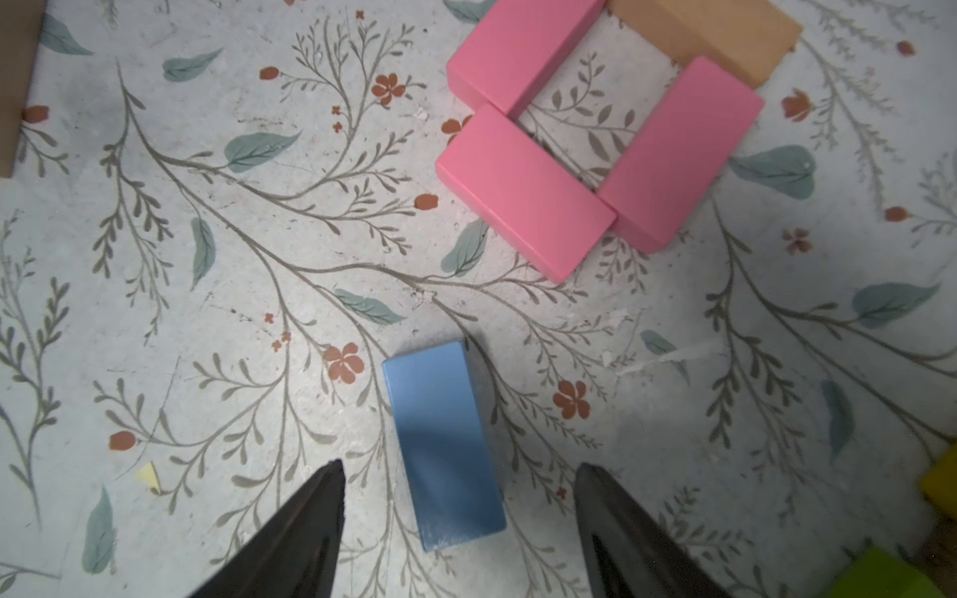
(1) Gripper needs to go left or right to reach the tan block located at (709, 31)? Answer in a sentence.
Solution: The answer is right.
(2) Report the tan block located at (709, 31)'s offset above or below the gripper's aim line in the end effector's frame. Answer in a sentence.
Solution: Nudge it 11.3cm up.
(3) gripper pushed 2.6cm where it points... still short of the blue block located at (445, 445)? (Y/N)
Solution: N
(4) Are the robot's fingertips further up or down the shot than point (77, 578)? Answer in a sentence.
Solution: In the shot, the robot's fingertips appear further up.
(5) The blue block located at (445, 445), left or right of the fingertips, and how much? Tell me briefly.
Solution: Close to 0.7cm left.
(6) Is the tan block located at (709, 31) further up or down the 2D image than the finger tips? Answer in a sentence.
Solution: In the 2D image, the tan block located at (709, 31) appears further up.
